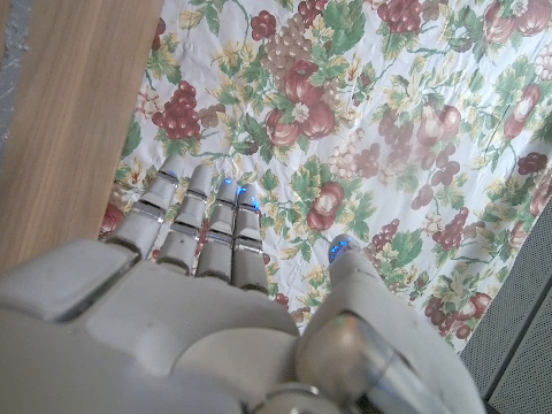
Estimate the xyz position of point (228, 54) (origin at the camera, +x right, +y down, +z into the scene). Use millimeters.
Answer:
(-82, -236, 434)

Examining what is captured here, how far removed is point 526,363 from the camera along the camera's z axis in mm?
1106

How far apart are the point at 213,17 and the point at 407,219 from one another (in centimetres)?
50.5

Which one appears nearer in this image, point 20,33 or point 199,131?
point 20,33

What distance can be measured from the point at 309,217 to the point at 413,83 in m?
0.292

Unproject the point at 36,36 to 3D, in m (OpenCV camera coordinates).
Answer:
(-0.182, -0.119, 0.181)

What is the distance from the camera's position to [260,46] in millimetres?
442

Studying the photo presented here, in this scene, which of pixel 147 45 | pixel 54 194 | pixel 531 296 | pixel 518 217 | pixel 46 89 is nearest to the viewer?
pixel 46 89

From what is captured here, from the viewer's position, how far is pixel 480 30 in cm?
50.9

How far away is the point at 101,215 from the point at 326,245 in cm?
42.3

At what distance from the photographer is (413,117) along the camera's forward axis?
520 millimetres

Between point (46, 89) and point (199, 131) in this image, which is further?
point (199, 131)

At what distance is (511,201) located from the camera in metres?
0.594

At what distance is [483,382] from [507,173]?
1051mm

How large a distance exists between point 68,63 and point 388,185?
52.6cm

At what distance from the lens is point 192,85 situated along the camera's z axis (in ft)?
1.417

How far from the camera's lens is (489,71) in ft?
1.737

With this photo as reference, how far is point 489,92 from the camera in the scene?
21.19 inches

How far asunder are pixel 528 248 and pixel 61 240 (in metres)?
1.568

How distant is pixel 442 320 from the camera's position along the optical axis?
631 mm

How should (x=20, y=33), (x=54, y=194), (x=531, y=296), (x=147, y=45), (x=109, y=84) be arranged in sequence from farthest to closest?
(x=531, y=296) > (x=147, y=45) > (x=109, y=84) > (x=54, y=194) > (x=20, y=33)

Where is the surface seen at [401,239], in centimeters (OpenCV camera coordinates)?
(26.2, 6.5, 57.2)
